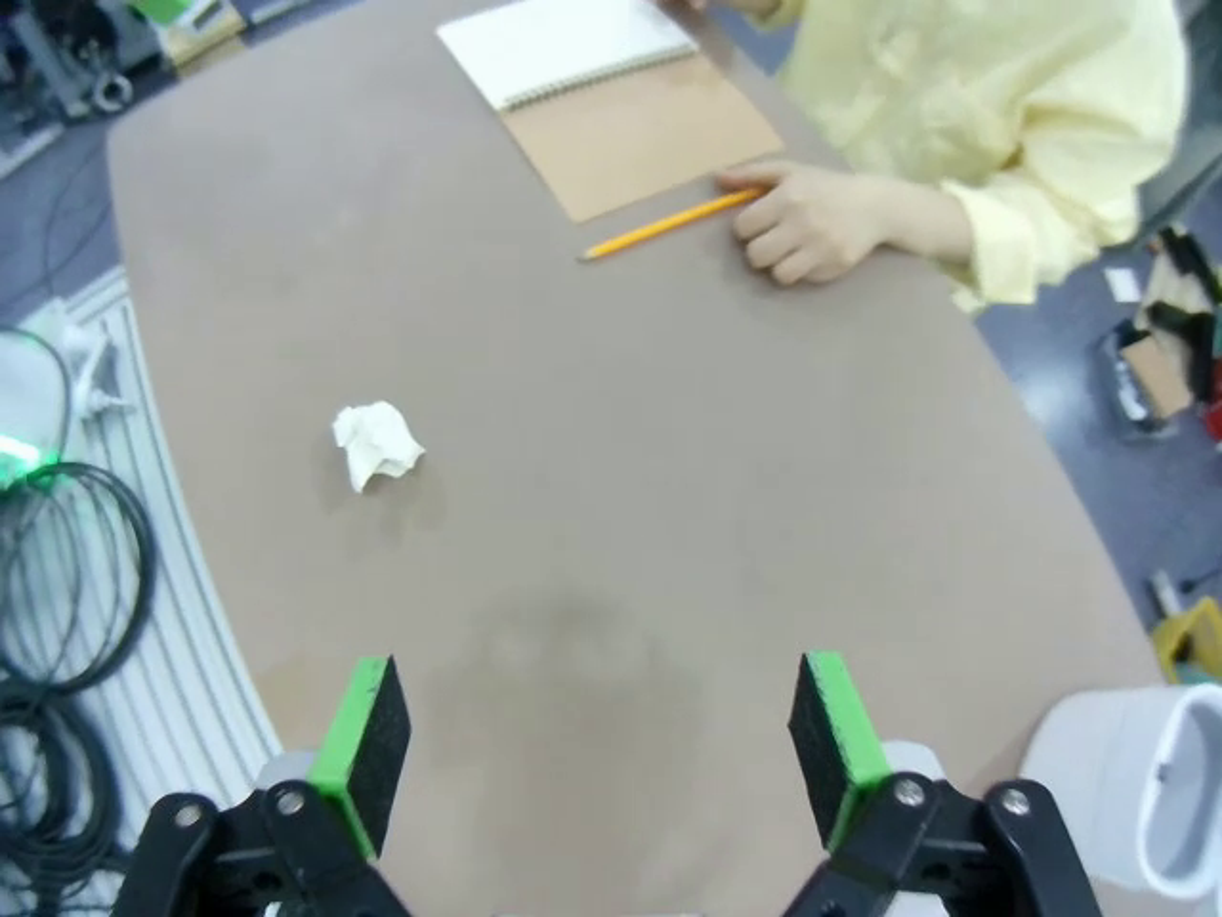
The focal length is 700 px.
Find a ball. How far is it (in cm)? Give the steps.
Location: (379, 444)
Edge pixels: (364, 406), (391, 475)
Apparent size = √((391 − 364)² + (475 − 406)²) = 74 px
True size ≈ 4.7 cm
Depth = focal length × true size ÷ apparent size = 700 × 4.7 ÷ 74 = 44.5 cm
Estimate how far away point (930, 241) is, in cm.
49.2
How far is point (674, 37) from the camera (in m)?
0.568
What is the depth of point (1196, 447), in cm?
155.5
